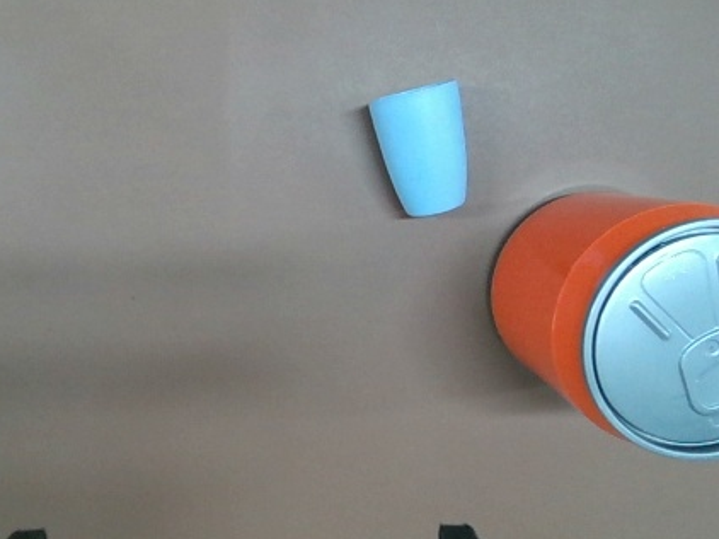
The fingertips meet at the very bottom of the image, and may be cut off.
The arm brings its fingertips to the orange can by translating the gripper 26.7 cm right, 1.4 cm up and 27.0 cm forward.
Counting only the direction the gripper points, the light-blue cup is ahead of the jaw tips by 40.0 cm.
The up/down move of the end effector in its own frame that lines it up with the light-blue cup is 15.8 cm up.
For alignment with the light-blue cup, the direction of travel is right.
